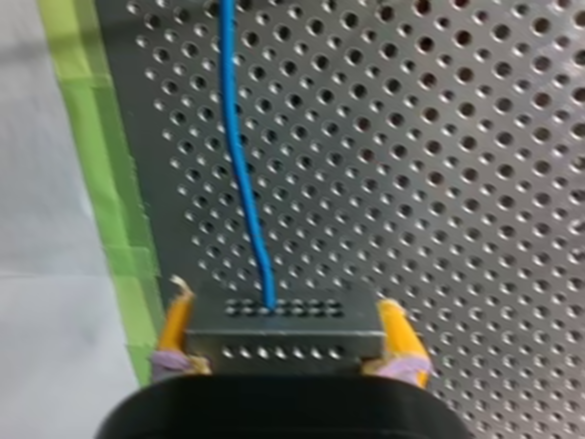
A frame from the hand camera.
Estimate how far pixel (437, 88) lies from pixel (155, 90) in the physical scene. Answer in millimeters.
177
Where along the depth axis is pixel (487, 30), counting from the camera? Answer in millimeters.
307
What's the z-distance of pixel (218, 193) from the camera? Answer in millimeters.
381
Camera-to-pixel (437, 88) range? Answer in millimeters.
325
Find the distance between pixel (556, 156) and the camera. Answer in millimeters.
326
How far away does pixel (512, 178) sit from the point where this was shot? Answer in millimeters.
337
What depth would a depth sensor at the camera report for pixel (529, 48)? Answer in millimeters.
307
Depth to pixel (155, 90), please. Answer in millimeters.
361
